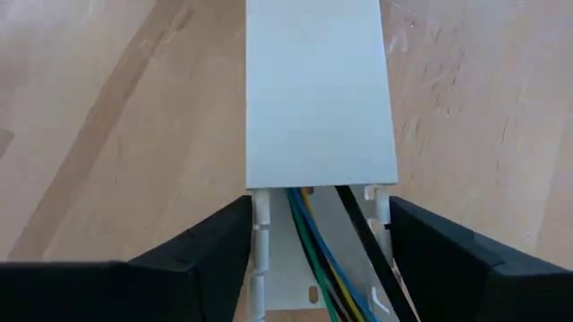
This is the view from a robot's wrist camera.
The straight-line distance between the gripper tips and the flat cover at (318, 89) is 5 cm.
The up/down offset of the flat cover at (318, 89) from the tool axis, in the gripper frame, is 5 cm up.
